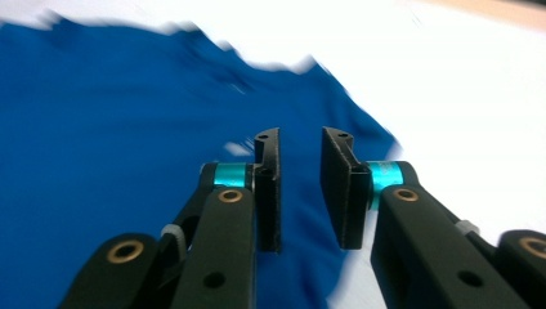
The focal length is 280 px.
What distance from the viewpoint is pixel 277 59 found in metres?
0.249

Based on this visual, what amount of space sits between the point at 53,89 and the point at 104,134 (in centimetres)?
7.3

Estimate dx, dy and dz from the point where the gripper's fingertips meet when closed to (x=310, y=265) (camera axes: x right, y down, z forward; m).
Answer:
(0.013, 0.056, 0.043)

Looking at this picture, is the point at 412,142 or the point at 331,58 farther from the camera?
the point at 331,58

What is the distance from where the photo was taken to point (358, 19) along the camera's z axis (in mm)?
275

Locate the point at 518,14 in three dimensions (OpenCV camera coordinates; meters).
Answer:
(0.240, -0.136, 0.272)

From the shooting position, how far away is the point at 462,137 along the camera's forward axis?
0.202m

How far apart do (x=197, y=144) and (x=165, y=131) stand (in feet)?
0.094

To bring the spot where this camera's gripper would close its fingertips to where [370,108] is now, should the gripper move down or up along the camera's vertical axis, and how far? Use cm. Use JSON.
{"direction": "up", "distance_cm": 4.2}

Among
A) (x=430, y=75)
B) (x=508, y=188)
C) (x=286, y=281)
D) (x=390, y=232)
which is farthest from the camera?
(x=430, y=75)

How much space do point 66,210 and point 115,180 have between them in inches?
1.31

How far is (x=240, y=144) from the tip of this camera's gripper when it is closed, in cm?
9.1

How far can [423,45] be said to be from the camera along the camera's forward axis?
25.3cm

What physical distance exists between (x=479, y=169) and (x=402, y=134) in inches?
2.13

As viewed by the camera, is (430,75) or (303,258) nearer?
(303,258)

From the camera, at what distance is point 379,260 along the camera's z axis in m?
0.074

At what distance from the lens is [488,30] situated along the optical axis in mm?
262

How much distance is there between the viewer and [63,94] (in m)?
0.228

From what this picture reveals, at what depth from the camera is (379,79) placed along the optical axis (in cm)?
23.3

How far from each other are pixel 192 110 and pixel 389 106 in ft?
0.503

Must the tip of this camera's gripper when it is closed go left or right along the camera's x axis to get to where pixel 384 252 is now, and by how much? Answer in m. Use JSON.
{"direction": "right", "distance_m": 0.019}

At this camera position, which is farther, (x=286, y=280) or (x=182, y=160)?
(x=182, y=160)

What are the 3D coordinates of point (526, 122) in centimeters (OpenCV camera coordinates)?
(18.9, -2.3, 20.7)

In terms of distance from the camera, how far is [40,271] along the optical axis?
0.160 metres

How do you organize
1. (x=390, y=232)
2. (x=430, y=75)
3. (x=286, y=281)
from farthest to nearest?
(x=430, y=75) → (x=286, y=281) → (x=390, y=232)

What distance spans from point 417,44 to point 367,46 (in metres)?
0.046

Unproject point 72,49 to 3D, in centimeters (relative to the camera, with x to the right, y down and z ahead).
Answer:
(-18.1, -9.5, 25.2)
